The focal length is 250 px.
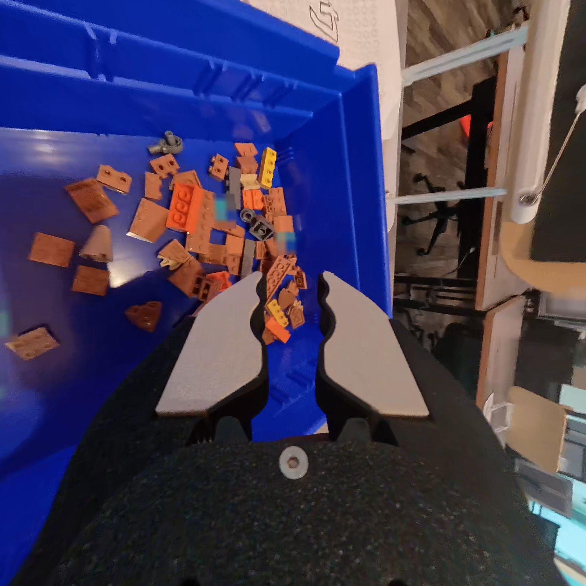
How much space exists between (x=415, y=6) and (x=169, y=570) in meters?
2.864

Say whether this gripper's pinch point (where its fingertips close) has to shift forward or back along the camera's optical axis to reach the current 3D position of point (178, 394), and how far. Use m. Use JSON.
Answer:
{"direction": "back", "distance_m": 0.078}

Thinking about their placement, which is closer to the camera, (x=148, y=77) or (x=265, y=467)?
(x=265, y=467)

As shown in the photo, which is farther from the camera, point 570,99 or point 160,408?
point 570,99

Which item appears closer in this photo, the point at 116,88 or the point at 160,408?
the point at 160,408

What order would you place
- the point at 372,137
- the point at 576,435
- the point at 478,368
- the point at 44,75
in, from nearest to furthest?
the point at 44,75
the point at 372,137
the point at 478,368
the point at 576,435

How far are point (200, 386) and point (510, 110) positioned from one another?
1.740 metres

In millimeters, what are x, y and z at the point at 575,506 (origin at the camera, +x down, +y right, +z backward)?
(3677, 4865, -4235)

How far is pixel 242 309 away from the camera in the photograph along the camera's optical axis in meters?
0.098

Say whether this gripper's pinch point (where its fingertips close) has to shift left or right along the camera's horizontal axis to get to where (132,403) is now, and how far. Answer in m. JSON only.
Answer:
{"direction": "left", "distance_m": 0.041}

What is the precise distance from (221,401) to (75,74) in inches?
5.91

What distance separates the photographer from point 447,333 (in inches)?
69.17

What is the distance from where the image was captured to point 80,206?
0.471ft

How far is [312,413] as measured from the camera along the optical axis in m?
0.164

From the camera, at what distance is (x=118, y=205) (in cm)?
16.0

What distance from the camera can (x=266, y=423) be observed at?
0.523 ft

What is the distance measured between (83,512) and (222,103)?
0.186 metres

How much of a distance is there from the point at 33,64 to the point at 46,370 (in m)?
0.152

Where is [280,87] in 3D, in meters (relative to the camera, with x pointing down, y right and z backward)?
(-0.124, -0.007, -0.148)

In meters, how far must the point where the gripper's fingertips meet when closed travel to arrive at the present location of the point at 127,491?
0.113

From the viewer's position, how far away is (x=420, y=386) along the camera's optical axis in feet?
0.228

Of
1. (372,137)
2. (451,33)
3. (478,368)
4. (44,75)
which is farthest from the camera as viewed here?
(451,33)

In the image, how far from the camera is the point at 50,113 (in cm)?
12.4

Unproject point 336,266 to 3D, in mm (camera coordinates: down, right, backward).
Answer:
(-24, 39, -221)

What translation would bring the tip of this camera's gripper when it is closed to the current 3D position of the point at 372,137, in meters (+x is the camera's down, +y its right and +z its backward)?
(-0.095, 0.054, -0.021)

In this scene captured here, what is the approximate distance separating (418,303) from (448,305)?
18.8 cm

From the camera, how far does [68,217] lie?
145mm
